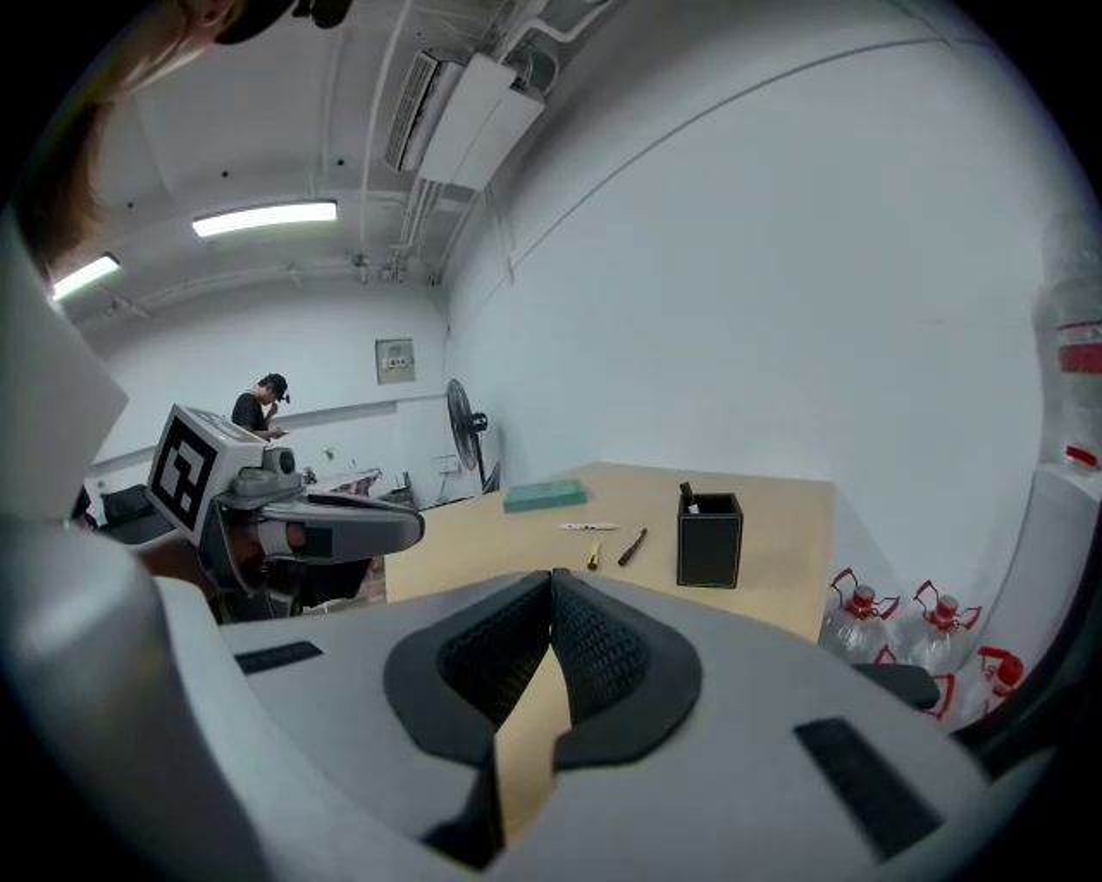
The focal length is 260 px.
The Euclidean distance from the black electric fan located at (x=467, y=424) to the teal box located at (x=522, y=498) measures 52.2 inches.
